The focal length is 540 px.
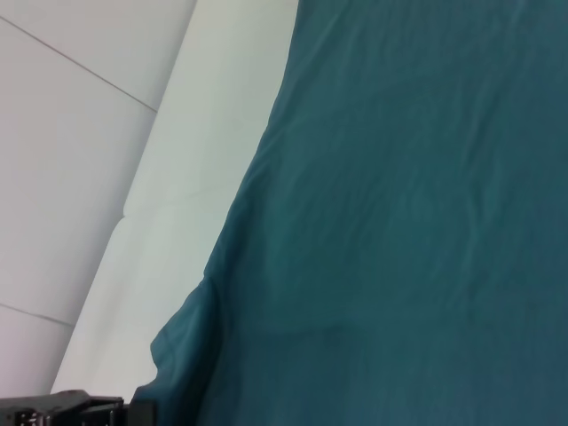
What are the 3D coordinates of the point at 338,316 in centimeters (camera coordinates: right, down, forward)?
(3.6, 7.4, 39.4)

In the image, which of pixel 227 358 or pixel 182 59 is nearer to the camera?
pixel 227 358

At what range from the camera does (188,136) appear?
2.529 ft

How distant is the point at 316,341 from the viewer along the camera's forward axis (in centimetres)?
39.9

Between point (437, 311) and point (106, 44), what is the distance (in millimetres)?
753

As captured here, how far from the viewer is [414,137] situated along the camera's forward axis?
41.6cm

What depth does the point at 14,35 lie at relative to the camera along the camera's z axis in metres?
0.79

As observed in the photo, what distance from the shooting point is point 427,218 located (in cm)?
37.2

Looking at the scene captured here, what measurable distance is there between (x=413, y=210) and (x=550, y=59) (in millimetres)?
131

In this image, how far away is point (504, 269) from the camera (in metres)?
0.31

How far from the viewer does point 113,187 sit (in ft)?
2.83

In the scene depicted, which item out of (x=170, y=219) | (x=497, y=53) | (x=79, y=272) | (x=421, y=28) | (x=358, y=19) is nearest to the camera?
(x=497, y=53)

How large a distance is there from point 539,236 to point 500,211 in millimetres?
32

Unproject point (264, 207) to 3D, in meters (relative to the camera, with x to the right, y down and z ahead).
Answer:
(-0.024, -0.008, 0.526)

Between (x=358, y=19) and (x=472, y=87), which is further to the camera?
(x=358, y=19)

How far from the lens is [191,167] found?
720mm

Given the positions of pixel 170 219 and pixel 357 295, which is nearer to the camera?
pixel 357 295

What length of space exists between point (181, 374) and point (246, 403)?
0.223 ft

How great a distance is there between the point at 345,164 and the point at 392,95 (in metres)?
0.07

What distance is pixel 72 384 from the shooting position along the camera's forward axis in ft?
2.34

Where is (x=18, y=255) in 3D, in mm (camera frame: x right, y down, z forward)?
(-383, 57, 766)

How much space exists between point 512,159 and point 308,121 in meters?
0.23

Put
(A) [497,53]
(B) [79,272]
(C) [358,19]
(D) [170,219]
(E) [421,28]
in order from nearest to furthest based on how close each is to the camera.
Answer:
(A) [497,53] → (E) [421,28] → (C) [358,19] → (D) [170,219] → (B) [79,272]
